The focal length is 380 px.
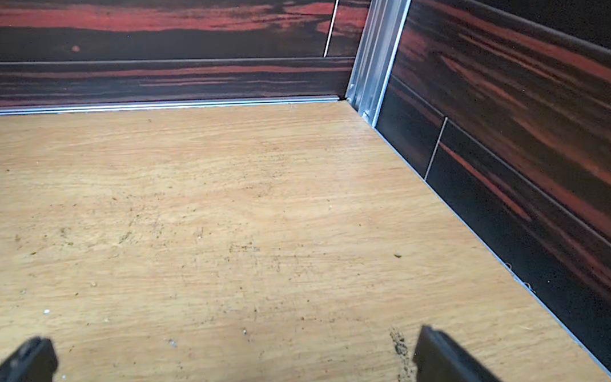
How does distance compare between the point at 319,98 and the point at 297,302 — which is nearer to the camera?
the point at 297,302

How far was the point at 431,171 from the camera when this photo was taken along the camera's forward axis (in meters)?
0.476

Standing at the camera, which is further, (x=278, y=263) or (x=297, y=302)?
(x=278, y=263)

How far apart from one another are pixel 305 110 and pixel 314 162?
0.346 feet

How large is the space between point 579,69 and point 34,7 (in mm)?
492

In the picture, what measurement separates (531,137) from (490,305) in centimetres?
14.6

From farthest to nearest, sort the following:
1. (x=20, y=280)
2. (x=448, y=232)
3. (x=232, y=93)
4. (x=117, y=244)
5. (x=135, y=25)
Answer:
1. (x=232, y=93)
2. (x=135, y=25)
3. (x=448, y=232)
4. (x=117, y=244)
5. (x=20, y=280)

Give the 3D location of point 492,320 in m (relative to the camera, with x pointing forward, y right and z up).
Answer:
(0.298, 0.118, -0.077)

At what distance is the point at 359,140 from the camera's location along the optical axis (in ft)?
1.467

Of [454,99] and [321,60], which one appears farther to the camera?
[321,60]

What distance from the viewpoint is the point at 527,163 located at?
1.230 ft

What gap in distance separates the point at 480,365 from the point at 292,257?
209mm

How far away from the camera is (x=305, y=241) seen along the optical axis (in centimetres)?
31.3

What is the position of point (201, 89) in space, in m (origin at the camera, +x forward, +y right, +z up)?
(0.476, -0.136, 0.124)

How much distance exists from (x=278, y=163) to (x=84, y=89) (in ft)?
0.845

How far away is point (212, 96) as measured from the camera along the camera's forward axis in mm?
487

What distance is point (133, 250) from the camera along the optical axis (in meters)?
0.265

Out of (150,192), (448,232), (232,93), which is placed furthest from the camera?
(232,93)

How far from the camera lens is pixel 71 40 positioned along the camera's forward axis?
371 millimetres

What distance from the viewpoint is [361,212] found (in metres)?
0.356

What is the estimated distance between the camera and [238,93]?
0.501 m

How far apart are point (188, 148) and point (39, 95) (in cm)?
20.9

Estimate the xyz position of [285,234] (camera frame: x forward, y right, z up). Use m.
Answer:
(0.314, -0.018, -0.030)
